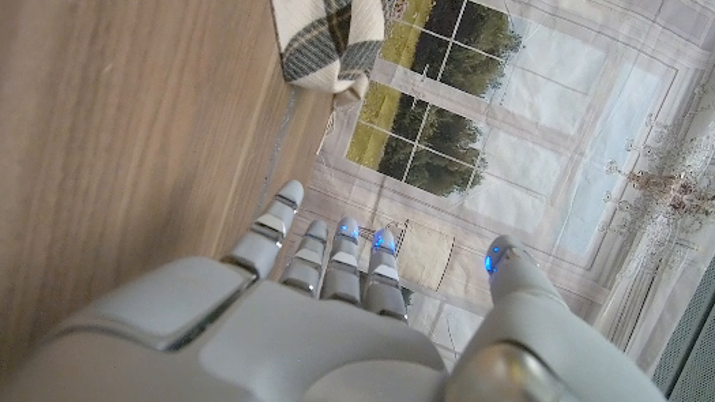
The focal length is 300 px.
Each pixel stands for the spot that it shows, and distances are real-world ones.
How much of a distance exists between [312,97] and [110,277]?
323 millimetres

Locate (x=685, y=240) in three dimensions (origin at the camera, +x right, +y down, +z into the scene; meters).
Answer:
(0.683, 0.076, 0.591)

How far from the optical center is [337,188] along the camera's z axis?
63.1cm

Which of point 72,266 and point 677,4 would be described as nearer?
point 72,266

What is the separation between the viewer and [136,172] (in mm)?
164

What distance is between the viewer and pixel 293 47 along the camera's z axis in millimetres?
297

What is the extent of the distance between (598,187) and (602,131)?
0.336 ft

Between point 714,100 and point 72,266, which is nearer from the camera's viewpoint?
point 72,266

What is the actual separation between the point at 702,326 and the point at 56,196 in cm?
178.4

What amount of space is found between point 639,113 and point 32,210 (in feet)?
2.768

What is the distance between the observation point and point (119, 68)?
0.448ft

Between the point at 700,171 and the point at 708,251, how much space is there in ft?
0.505

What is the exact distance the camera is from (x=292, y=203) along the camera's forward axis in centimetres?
16.3

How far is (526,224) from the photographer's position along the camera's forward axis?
612mm

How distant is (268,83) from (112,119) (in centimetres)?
15.9

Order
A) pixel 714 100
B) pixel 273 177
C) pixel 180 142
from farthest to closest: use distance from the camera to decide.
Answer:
1. pixel 714 100
2. pixel 273 177
3. pixel 180 142

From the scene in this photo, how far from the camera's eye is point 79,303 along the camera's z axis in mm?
153

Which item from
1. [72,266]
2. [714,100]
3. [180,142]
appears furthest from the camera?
[714,100]

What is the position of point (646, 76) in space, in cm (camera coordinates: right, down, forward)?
(56.4, -22.2, 58.3)

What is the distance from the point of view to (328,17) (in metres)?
0.301

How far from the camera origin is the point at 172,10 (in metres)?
0.154

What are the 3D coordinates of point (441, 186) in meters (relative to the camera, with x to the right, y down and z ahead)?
(0.175, -0.027, 0.620)

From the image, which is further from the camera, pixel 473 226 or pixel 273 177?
pixel 473 226
